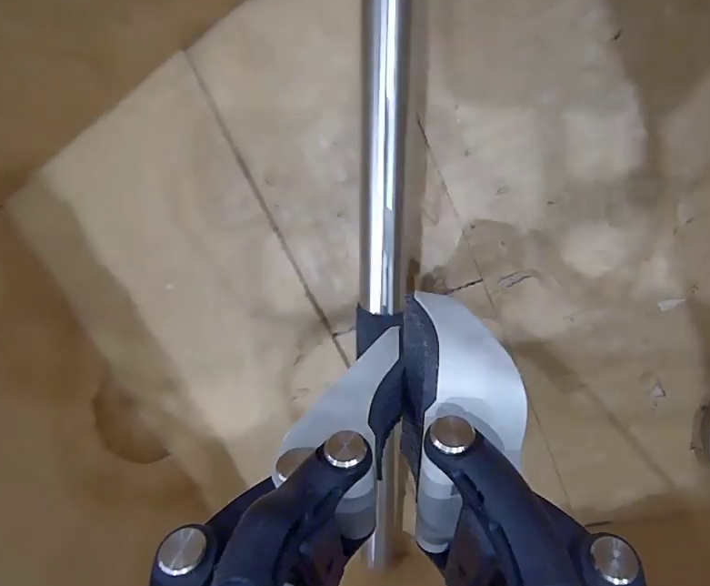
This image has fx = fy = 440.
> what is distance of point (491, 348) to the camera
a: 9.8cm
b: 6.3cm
a
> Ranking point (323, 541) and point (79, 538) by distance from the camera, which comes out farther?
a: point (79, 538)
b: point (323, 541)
a
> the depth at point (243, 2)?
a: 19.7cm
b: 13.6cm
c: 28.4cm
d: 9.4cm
b
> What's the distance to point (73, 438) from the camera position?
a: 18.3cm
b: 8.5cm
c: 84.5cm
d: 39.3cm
a
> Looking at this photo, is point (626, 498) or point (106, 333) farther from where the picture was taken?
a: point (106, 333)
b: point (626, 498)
a
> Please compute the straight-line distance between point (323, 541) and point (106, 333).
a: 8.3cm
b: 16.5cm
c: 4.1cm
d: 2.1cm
b
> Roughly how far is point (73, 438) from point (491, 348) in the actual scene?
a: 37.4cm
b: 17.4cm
b
